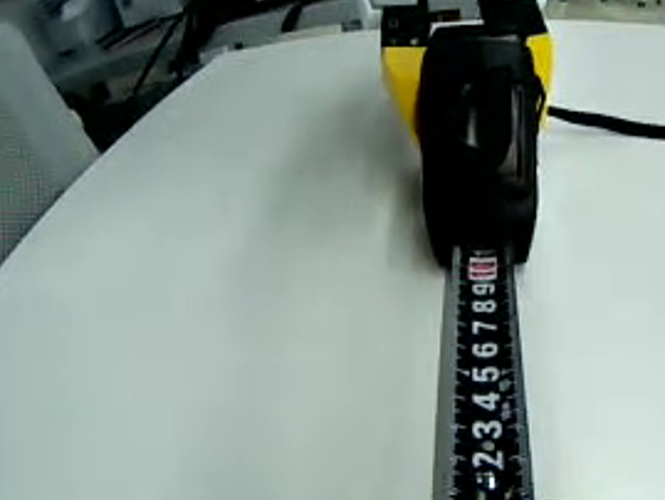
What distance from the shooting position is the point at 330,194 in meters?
0.28

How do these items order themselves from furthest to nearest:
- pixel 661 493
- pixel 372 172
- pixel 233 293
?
1. pixel 372 172
2. pixel 233 293
3. pixel 661 493

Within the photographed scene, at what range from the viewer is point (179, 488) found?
156 mm

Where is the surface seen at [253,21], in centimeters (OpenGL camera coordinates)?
(-19.2, 46.8, -102.5)

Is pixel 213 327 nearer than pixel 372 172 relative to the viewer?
Yes

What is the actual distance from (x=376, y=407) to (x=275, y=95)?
0.32 m

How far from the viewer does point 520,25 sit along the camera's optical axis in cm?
22.6

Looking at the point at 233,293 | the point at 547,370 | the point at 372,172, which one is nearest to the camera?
the point at 547,370

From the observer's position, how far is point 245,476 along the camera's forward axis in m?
0.15

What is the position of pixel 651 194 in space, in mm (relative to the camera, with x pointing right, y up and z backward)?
(153, 29, -220)

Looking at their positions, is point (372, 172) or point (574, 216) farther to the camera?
point (372, 172)

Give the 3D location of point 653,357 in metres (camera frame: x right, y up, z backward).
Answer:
(0.106, -0.037, -0.149)

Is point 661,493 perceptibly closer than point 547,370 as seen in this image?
Yes

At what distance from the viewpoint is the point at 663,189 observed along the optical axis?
22.2 centimetres

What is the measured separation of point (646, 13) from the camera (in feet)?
10.44

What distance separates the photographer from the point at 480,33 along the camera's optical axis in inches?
8.01

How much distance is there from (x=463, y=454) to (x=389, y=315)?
7.5cm

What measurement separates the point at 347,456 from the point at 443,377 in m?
0.04

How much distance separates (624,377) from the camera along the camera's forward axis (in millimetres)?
147

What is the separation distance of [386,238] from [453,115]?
0.240ft

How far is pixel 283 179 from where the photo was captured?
302 millimetres

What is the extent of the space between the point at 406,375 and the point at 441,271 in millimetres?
54

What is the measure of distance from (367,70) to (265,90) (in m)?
0.09
